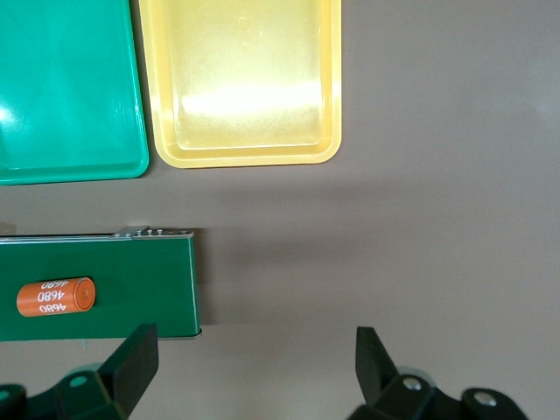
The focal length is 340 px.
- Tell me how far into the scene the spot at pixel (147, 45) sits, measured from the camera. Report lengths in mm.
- approx. 452 mm
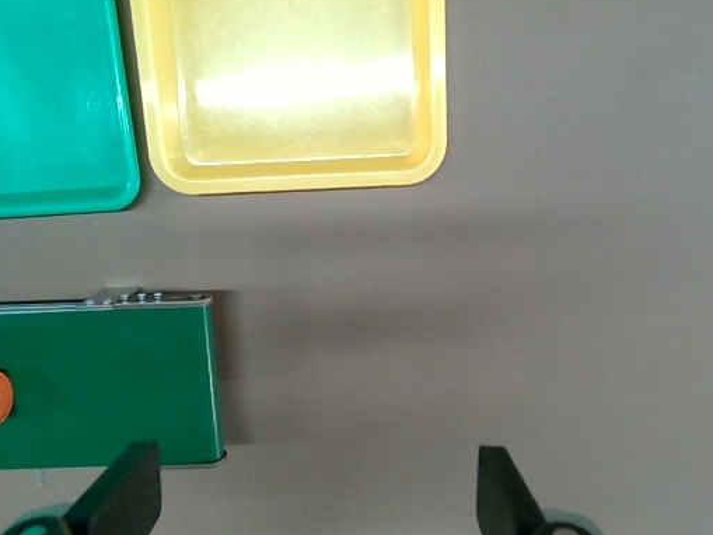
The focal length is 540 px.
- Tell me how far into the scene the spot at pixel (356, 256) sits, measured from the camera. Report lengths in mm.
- approx. 527 mm
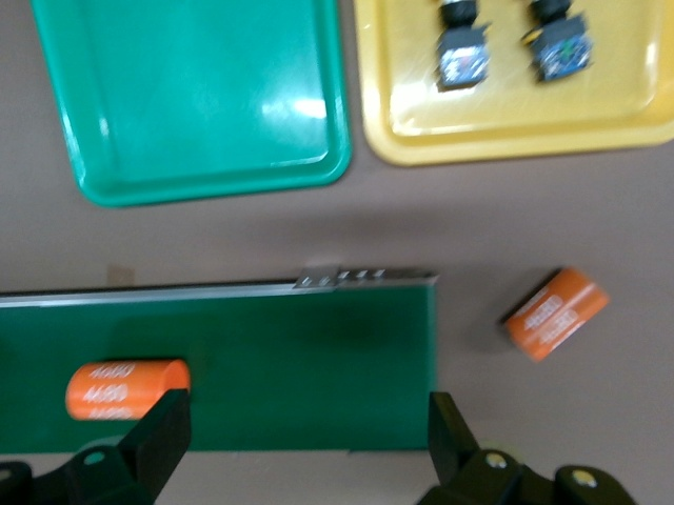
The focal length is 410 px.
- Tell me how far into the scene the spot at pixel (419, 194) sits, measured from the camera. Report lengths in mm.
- approx. 370 mm
